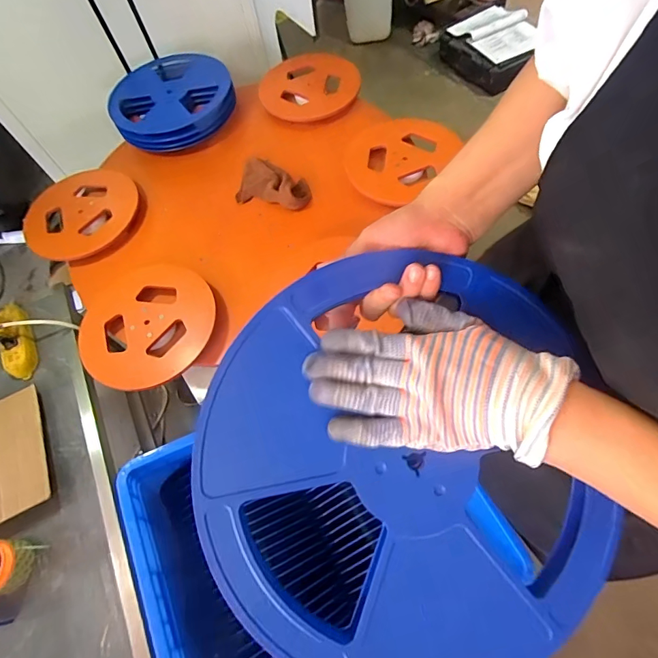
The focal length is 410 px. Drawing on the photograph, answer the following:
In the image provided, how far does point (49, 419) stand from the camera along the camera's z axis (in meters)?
0.840

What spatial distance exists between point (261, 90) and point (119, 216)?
50.3 cm

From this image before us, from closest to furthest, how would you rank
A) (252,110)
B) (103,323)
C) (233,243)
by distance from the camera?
1. (103,323)
2. (233,243)
3. (252,110)

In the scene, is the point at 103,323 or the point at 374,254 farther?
the point at 103,323

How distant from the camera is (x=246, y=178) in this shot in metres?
1.035

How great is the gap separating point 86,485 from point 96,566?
0.480 feet

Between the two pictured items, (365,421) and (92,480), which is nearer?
(365,421)

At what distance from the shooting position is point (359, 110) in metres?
1.075

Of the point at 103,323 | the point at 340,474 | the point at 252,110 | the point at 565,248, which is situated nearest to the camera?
the point at 565,248

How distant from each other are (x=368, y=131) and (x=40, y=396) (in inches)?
37.70

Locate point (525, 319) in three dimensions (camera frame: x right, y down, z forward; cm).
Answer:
(15.9, -0.7, 33.2)

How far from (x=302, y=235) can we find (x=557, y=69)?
26.88 inches

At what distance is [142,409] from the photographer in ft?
4.177

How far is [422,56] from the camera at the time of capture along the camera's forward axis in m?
2.010

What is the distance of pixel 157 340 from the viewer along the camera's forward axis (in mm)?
806

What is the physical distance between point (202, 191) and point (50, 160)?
2.138ft

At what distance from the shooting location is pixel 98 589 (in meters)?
0.687

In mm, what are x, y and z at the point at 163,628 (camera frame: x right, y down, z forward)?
(-255, 461, 633)

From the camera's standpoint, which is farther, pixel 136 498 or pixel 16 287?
pixel 16 287

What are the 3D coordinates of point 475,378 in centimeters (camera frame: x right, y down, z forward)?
(10.0, 3.4, 28.0)

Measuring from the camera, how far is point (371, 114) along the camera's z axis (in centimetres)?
108.0

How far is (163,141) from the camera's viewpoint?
1038mm

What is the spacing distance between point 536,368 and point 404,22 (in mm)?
2404
